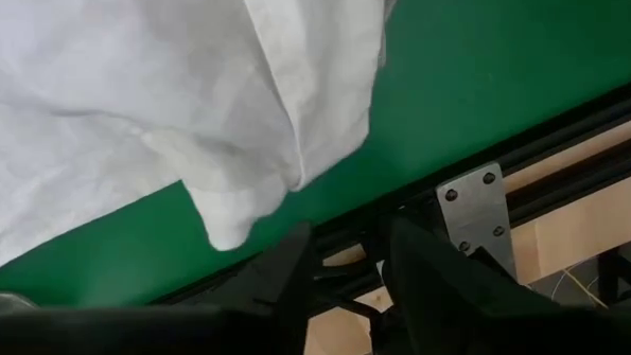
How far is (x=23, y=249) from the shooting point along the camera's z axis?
254 mm

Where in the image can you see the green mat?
[492,63]

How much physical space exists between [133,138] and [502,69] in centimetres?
25.9

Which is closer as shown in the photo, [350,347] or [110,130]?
[110,130]

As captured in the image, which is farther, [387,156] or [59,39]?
[387,156]

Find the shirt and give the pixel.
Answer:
(232, 216)

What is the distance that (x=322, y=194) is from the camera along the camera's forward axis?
0.269 m

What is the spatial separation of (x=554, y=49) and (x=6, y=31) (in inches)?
13.13

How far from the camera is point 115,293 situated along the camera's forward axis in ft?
0.940

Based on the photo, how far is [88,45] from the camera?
0.576 feet

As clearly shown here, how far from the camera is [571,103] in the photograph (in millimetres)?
263

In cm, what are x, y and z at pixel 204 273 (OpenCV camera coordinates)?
(-9.4, 8.2, 29.0)

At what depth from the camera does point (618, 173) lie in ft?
0.959

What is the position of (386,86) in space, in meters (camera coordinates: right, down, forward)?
(0.049, -0.063, 0.236)

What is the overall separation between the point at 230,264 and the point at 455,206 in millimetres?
188

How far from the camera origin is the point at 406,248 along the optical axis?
88 millimetres

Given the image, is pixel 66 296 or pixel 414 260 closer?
pixel 414 260

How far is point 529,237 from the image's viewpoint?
0.319 meters

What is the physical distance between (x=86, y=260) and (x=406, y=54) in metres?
0.285
